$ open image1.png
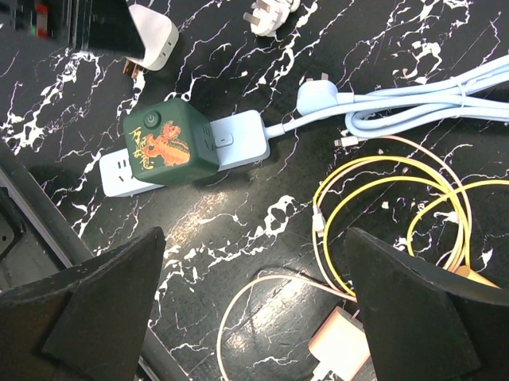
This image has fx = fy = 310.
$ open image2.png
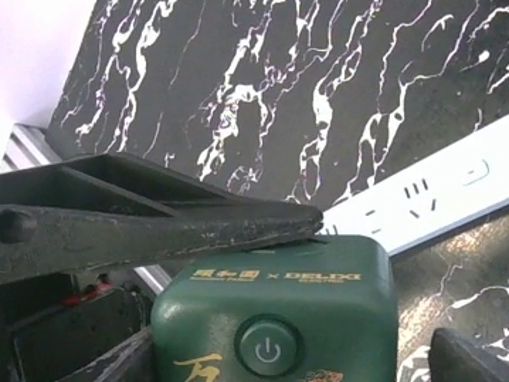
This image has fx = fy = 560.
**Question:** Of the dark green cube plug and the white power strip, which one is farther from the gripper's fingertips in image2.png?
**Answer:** white power strip

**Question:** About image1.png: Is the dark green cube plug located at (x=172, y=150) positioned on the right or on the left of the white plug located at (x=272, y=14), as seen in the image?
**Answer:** left

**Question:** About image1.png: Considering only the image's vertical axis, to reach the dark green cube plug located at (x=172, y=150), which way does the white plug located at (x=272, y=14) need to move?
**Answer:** down

